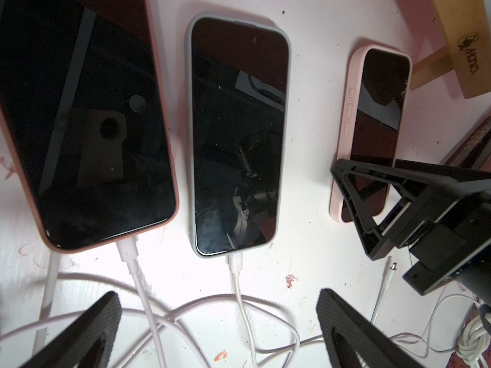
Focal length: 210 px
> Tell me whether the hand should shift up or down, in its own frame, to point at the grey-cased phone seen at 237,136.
Shift up.
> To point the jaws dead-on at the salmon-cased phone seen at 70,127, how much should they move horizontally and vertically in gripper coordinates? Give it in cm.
Shift 7.4 cm left and 6.4 cm up.
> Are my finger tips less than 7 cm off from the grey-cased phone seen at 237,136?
No.
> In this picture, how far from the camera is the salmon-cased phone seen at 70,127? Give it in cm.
It's about 10.3 cm away.
